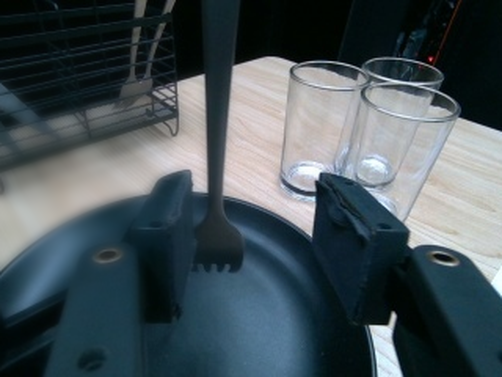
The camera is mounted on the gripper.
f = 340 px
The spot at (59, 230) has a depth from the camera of 22.1 centimetres.
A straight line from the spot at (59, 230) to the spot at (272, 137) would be 26.0 centimetres long.
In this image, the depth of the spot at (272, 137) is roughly 41.0 centimetres.
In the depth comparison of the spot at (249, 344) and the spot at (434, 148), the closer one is the spot at (249, 344).
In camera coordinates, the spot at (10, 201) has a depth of 29.3 centimetres.
